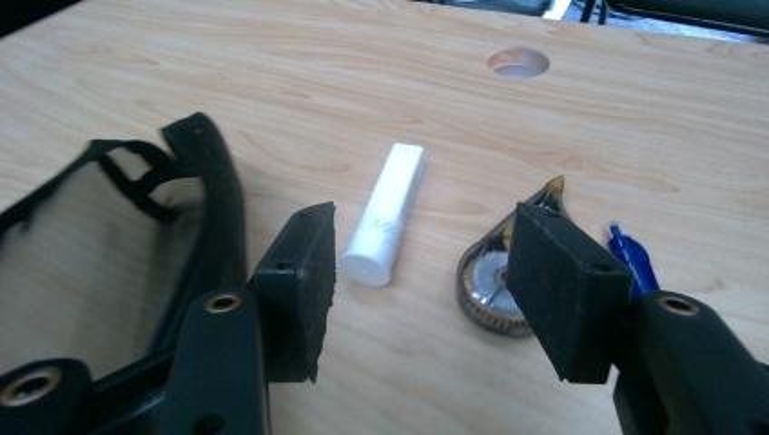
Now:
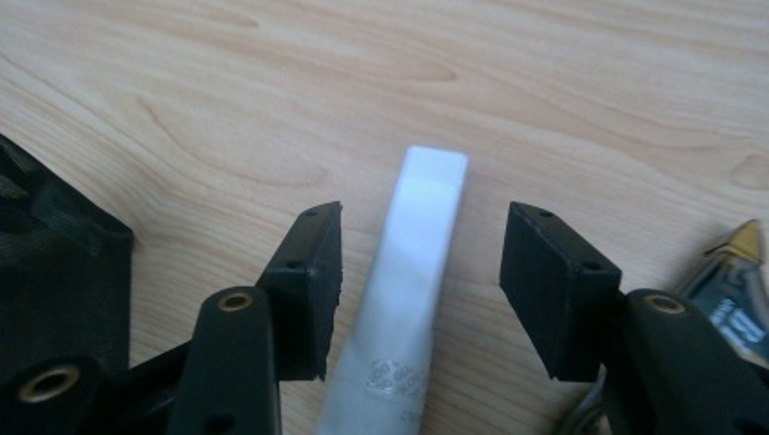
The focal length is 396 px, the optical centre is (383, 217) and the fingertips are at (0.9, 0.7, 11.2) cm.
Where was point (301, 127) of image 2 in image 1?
[336, 145]
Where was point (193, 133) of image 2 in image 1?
[273, 147]
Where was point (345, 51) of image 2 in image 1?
[361, 109]
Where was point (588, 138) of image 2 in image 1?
[491, 149]
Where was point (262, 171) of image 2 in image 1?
[313, 164]
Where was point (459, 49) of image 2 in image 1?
[424, 109]
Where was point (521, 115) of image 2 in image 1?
[456, 138]
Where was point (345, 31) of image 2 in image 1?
[361, 100]
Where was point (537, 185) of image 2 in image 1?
[462, 170]
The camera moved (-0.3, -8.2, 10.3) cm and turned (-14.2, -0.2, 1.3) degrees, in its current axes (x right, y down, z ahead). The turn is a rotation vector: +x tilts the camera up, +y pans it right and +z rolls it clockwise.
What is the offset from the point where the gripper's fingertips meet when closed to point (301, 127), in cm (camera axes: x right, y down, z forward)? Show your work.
Match in image 1: (336, 145)
Lens distortion: small
With the camera's turn undone = (336, 145) rotated by (14.2, 0.2, -1.3) degrees = (331, 38)
Shift in y = 38 - 127 = -89 px
Pixels from centre = 38 - 217 = -179 px
Depth = (focal length * move down - pixels from centre * move ahead) / shift = (396 * (-8.2) - (-179) * 10.3) / (-89) = (-3247.2 - (-1843.7)) / (-89) = -1403.5 / (-89) = 15.8 cm
Right of the camera = (x - centre x) * depth / focal length = (301 - 383) * 15.8 / 396 = -3.3 cm
Down from the camera = (y - centre y) * depth / focal length = (127 - 217) * 15.8 / 396 = -3.6 cm
Offset = (right, down, depth) - fingertips = (-3.3, -3.6, 15.8) - (0.9, 0.7, 11.2) = (-4.2, -4.3, 4.6) cm
Would the fingertips close on that exact spot? no
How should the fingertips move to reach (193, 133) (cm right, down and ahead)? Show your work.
Match in image 1: (273, 147)
Lens distortion: small
With the camera's turn undone = (273, 147) rotated by (14.2, 0.2, -1.3) degrees = (263, 42)
Shift in y = 42 - 133 = -91 px
Pixels from centre = 42 - 217 = -175 px
Depth = (focal length * move down - pixels from centre * move ahead) / shift = (396 * (-8.2) - (-175) * 10.3) / (-91) = (-3247.2 - (-1802.5)) / (-91) = -1444.7 / (-91) = 15.9 cm
Right of the camera = (x - centre x) * depth / focal length = (193 - 383) * 15.9 / 396 = -7.6 cm
Down from the camera = (y - centre y) * depth / focal length = (133 - 217) * 15.9 / 396 = -3.4 cm
Offset = (right, down, depth) - fingertips = (-7.6, -3.4, 15.9) - (0.9, 0.7, 11.2) = (-8.5, -4.1, 4.7) cm
Would the fingertips close on that exact spot? no
